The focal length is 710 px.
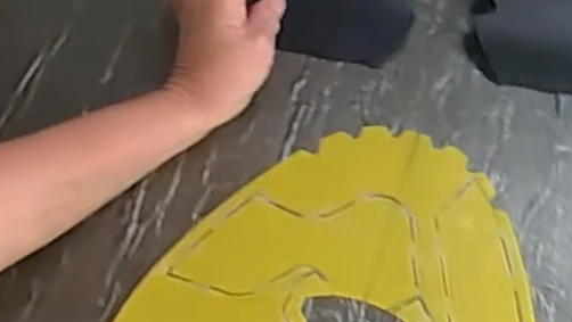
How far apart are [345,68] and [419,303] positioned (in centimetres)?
17.4

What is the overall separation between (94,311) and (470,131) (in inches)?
10.13

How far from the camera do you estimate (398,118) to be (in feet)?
1.581

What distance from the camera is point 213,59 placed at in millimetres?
451

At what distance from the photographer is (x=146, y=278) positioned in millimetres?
448

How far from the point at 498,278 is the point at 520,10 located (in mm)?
199

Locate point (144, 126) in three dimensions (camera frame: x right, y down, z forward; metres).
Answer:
(-0.080, -0.021, 0.435)

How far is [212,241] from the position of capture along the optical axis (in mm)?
456

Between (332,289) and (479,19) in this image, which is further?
(479,19)

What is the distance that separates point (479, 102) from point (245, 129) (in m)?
0.162

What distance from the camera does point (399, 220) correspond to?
1.489 feet

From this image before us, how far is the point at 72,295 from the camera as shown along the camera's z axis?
0.452 meters

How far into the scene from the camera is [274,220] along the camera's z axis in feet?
1.514

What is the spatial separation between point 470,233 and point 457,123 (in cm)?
8.0

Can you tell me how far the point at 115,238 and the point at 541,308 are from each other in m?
0.265

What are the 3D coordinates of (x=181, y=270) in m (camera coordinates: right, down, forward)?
(-0.059, 0.064, 0.449)

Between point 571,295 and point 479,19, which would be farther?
point 479,19

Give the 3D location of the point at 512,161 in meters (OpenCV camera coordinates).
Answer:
(0.152, 0.001, 0.464)

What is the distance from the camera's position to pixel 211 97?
451mm

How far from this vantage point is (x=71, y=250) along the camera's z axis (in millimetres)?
469
